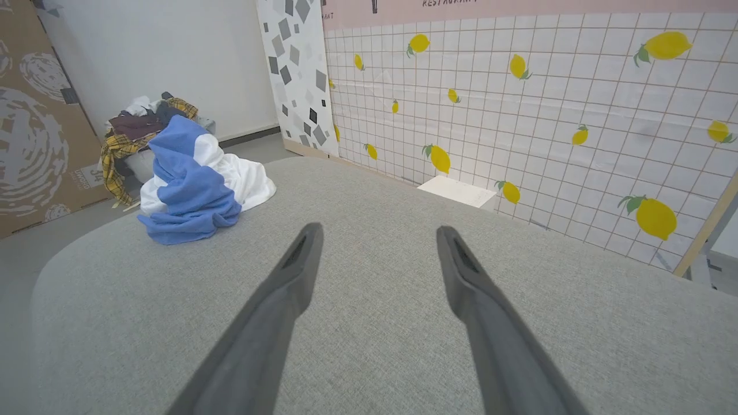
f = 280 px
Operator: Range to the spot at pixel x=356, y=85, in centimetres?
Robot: It's roughly 115.8 centimetres from the lens.
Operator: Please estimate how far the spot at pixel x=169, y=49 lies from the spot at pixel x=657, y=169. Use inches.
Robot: Looks like 86.1 inches.
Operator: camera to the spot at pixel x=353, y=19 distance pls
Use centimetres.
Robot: The camera is 103.1 centimetres from the spot at pixel x=353, y=19.
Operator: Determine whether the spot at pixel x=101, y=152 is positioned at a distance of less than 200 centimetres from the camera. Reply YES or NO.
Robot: YES
